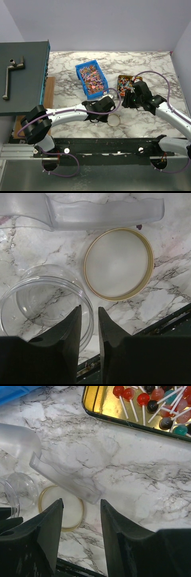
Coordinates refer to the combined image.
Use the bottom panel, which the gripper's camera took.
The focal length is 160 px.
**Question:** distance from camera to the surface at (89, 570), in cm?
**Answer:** approx. 28.9 cm

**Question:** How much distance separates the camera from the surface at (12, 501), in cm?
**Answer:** approx. 29.9 cm

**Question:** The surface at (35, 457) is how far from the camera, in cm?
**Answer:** approx. 22.5 cm

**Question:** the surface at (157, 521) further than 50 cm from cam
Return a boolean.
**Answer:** false

